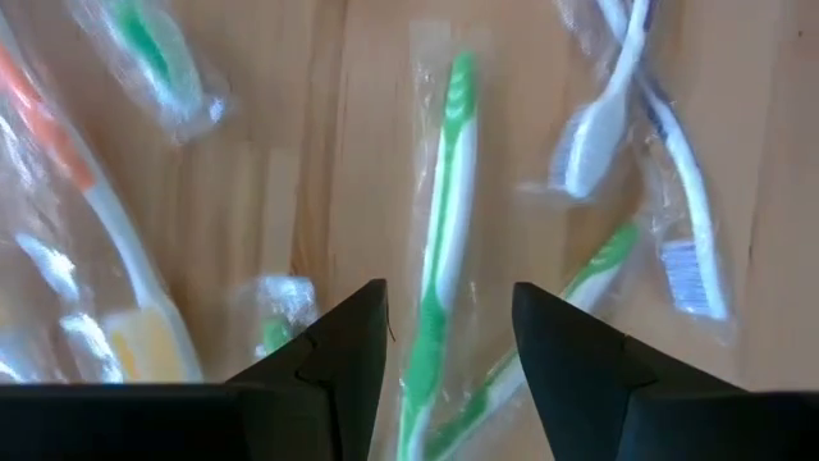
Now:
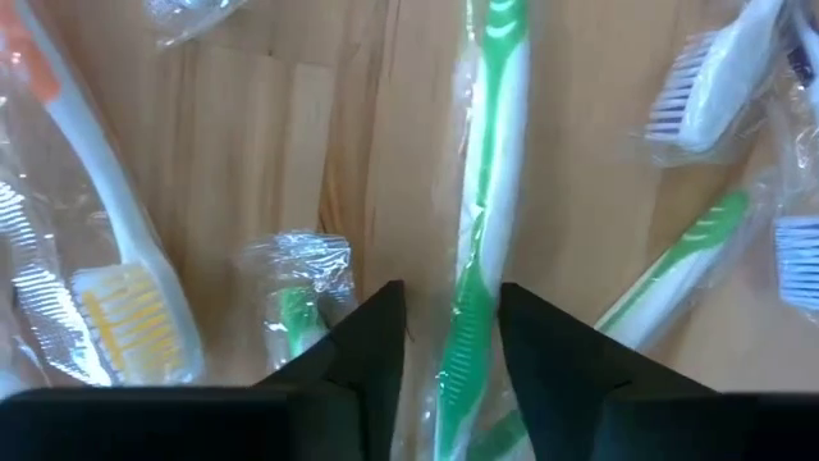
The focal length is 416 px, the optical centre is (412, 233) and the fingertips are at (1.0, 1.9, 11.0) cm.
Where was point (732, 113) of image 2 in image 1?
[605, 168]
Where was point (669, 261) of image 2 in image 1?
[581, 280]
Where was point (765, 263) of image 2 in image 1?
[657, 278]
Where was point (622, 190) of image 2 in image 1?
[537, 227]
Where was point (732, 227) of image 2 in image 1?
[624, 252]
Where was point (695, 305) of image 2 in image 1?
[608, 314]
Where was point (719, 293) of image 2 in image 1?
[627, 304]
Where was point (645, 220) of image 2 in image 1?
[559, 250]
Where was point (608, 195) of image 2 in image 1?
[526, 232]
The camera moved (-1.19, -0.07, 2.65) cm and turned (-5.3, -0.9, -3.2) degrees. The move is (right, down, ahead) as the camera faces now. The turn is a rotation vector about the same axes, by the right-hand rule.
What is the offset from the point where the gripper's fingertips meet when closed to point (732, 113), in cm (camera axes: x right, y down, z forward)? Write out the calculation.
Match in image 1: (605, 168)
Lens distortion: small
Corrected for the turn = (605, 168) rotated by (5.3, 0.9, 3.2) degrees = (621, 139)
Parallax in x = 621 - 732 = -111 px
Pixels from centre = 621 - 412 = 209 px
Depth = (focal length * move right - pixels from centre * move ahead) / parallax = (416 * (-1.19) - 209 * 2.65) / (-111) = (-495.04 - 553.85) / (-111) = -1048.89 / (-111) = 9.4 cm
Right of the camera = (x - centre x) * depth / focal length = (732 - 412) * 9.4 / 416 = 7.2 cm
Down from the camera = (y - centre y) * depth / focal length = (113 - 233) * 9.4 / 416 = -2.7 cm
From the fingertips = (right, down, depth) - fingertips = (7.2, -2.7, 9.4) - (1.0, 1.9, 11.0) = (6.2, -4.6, -1.6) cm
Between the fingers? no
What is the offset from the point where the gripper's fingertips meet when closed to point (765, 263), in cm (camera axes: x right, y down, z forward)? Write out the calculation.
Match in image 1: (657, 278)
Lens distortion: small
Corrected for the turn = (657, 278) rotated by (5.3, 0.9, 3.2) degrees = (662, 253)
Parallax in x = 662 - 765 = -103 px
Pixels from centre = 662 - 412 = 250 px
Depth = (focal length * move right - pixels from centre * move ahead) / parallax = (416 * (-1.19) - 250 * 2.65) / (-103) = (-495.04 - 662.5) / (-103) = -1157.54 / (-103) = 11.2 cm
Right of the camera: about 9.7 cm
Down from the camera: about 0.8 cm
From the fingertips = (right, down, depth) - fingertips = (9.7, 0.8, 11.2) - (1.0, 1.9, 11.0) = (8.7, -1.1, 0.2) cm
Between the fingers? no
